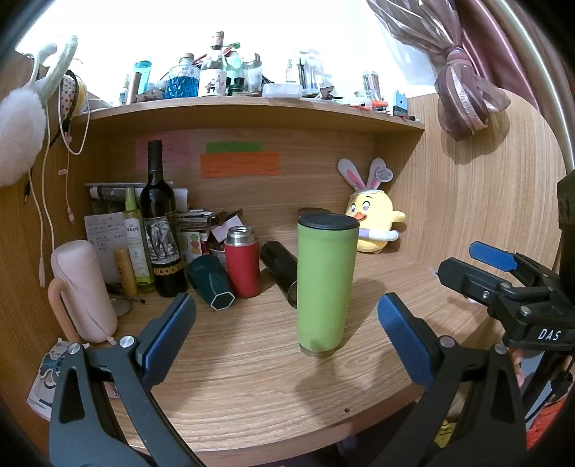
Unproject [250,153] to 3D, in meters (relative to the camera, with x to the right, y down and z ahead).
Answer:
(-0.094, -0.206, 0.544)

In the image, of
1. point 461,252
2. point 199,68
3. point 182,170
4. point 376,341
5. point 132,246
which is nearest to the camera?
point 376,341

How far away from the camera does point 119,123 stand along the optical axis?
287mm

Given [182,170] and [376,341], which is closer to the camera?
[376,341]

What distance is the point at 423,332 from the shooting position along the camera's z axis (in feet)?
0.232

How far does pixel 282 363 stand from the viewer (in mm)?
248

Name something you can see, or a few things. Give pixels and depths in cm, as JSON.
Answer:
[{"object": "tall green cup", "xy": [325, 284], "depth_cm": 22.0}, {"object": "wooden desk", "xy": [252, 377], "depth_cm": 22.4}, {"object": "black tumbler", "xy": [282, 278], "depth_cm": 38.2}, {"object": "red flask", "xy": [243, 264], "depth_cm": 37.4}, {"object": "dark green cup", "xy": [212, 282], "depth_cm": 35.0}, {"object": "cluttered shelf", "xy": [252, 108], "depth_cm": 34.0}]

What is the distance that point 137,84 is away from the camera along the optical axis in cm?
26.0

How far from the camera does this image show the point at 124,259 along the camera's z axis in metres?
0.343

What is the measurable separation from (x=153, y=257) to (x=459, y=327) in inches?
21.95

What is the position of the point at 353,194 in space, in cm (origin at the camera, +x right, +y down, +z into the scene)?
(19.5, -11.3, 62.4)

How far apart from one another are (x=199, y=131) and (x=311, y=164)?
32.0 centimetres

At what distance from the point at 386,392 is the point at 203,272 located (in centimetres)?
33.7

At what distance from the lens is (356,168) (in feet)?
2.017

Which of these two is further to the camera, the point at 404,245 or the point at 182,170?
the point at 404,245

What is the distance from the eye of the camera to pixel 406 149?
0.517m

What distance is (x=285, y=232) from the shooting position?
638 mm

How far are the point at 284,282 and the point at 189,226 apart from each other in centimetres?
23.0
